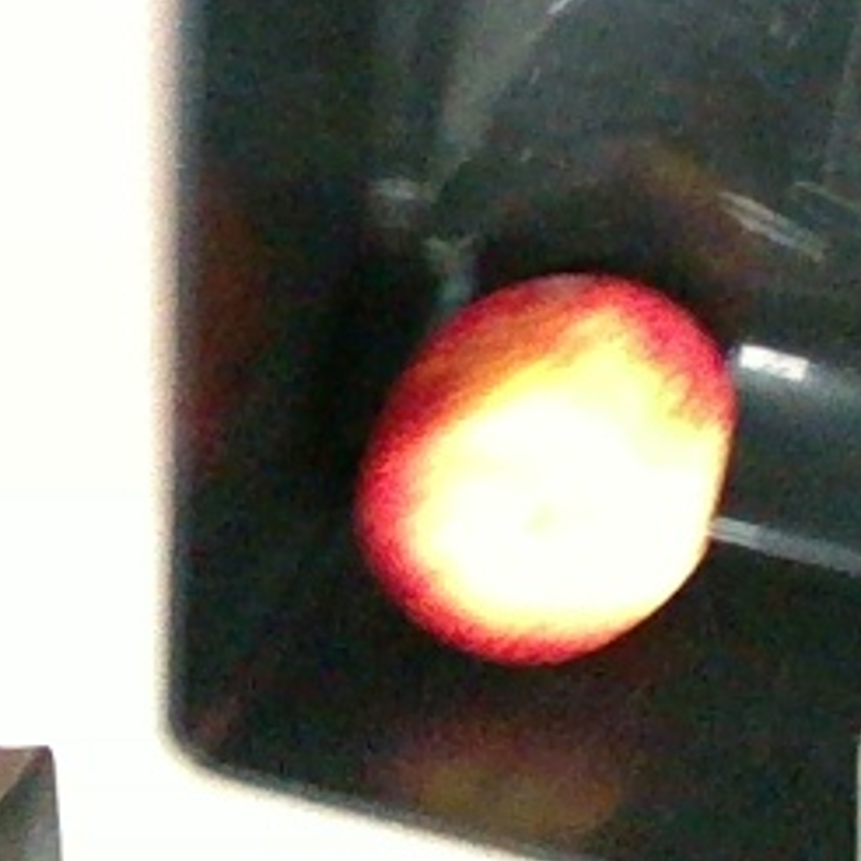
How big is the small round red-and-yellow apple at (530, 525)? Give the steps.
Actual size ~ 8.6 cm
Edge pixels: (494, 663), (596, 273)
Apparent size = sqrt((596 - 494)**2 + (663 - 273)**2) = 403 px
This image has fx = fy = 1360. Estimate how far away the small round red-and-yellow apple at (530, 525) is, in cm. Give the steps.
Distance from the camera = focal length * actual size / apparent size = 1360 * 8.6 / 403 = 29.0 cm
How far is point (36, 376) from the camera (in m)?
0.37
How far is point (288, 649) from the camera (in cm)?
29.2
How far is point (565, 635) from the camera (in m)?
0.28
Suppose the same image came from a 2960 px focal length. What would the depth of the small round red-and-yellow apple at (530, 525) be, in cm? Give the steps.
Distance from the camera = focal length * actual size / apparent size = 2960 * 8.6 / 403 = 63.2 cm
